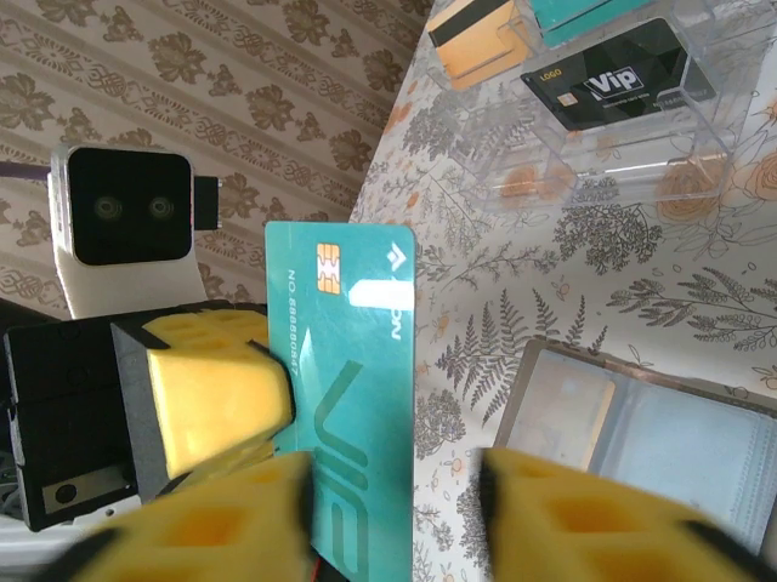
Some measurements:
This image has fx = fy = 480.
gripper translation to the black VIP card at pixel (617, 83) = right: 12.4 cm, then up: 6.6 cm, then forward: 21.1 cm
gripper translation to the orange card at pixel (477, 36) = right: 6.1 cm, then up: 9.4 cm, then forward: 30.6 cm
